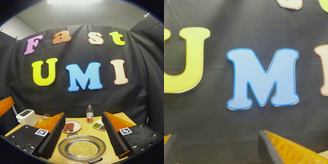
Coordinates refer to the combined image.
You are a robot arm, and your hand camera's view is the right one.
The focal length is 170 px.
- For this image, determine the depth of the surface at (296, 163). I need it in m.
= 0.101
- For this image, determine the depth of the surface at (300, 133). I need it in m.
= 0.826
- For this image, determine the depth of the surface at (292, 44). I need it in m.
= 0.851
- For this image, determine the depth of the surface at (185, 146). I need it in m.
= 0.715
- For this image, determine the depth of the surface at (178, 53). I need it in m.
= 0.717
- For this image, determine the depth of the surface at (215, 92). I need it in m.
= 0.746
